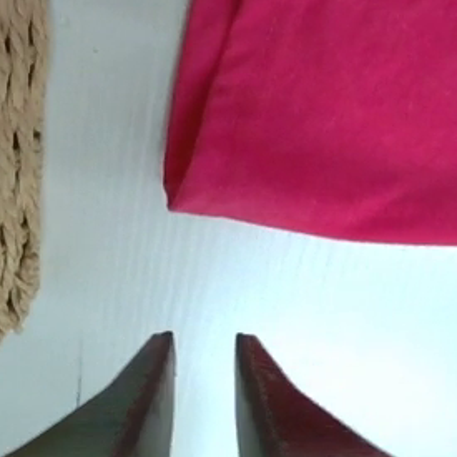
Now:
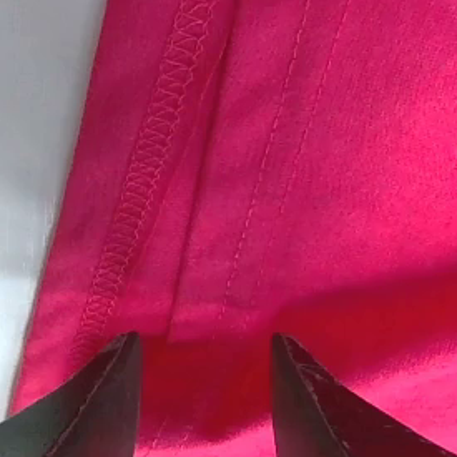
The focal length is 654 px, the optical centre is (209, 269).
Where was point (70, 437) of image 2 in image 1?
on the gripper
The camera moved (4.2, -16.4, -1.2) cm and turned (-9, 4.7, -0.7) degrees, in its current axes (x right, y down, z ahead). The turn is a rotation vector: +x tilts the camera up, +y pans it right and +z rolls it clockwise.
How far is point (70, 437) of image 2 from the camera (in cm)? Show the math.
In image 1: it moves with the camera, so can't triangulate
Depth ≈ 8.6 cm
